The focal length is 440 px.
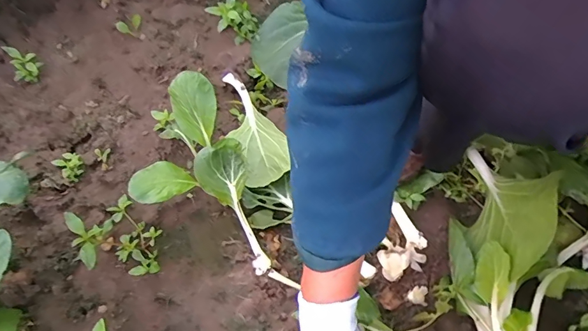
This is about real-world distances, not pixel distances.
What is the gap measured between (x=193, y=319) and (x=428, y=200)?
30.6 centimetres

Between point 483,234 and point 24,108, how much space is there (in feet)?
1.983

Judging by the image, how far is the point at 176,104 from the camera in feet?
1.582

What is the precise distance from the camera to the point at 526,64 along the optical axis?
7.53 inches

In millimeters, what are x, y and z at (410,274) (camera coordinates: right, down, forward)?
(132, 123, 498)

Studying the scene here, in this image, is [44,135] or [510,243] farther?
[44,135]

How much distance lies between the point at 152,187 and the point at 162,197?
16 mm

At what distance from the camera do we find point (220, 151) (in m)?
0.482

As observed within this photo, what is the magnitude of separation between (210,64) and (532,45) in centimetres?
51.6

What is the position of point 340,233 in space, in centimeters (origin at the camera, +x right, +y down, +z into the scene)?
(3.5, 5.1, 33.2)

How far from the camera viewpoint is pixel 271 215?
54.4cm

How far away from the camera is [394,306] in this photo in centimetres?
47.9

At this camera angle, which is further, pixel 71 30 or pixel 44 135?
pixel 71 30

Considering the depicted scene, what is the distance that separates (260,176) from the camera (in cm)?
52.4

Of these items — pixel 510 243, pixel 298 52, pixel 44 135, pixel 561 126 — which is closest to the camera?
pixel 561 126

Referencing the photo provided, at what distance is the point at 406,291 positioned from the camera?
19.31 inches

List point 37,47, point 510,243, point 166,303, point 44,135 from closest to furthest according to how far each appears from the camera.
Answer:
point 510,243
point 166,303
point 44,135
point 37,47

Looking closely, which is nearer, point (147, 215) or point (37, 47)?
point (147, 215)

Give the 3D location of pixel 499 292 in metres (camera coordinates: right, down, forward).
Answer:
(0.199, 0.123, 0.425)

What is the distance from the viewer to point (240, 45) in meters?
0.660

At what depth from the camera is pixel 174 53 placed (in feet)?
2.149

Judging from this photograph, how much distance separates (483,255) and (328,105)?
0.284m

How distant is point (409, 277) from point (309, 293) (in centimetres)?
17.9
